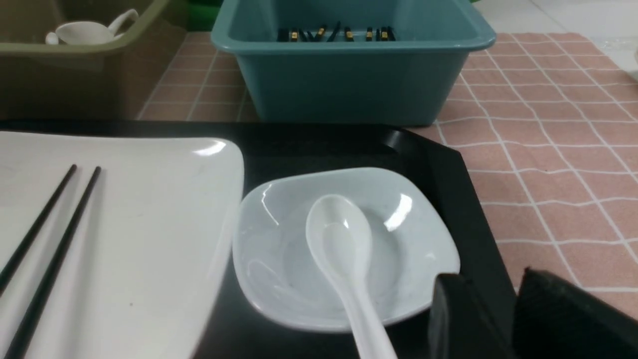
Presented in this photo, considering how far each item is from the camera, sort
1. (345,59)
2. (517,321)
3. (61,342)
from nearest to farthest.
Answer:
1. (517,321)
2. (61,342)
3. (345,59)

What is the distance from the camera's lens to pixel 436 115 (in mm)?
431

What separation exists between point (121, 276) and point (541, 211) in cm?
29.9

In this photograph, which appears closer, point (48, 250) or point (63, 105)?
point (48, 250)

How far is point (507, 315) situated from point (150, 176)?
0.865ft

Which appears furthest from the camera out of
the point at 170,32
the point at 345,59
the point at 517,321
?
the point at 170,32

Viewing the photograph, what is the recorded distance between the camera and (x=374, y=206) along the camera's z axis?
31.1 centimetres

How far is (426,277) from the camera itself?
257 mm

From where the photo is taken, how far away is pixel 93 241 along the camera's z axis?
0.298 metres

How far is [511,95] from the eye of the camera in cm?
48.9

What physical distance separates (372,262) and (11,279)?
0.221 m

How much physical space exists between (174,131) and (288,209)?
15.0 centimetres

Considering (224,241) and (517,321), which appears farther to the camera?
(224,241)

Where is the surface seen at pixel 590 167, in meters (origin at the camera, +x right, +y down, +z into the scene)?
(0.224, -0.018, 0.389)

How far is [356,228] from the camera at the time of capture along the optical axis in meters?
0.306

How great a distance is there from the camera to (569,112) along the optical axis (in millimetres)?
462

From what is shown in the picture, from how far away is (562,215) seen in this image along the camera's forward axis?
342 millimetres

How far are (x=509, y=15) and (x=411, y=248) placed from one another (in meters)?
0.555

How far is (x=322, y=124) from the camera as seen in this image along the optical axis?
1.344 feet

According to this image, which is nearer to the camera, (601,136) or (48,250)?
(48,250)

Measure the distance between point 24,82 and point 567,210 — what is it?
1.456 feet

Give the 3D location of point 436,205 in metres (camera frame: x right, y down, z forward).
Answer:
(0.073, 0.012, 0.307)

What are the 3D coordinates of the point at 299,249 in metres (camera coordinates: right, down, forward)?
(-0.019, 0.040, 0.293)
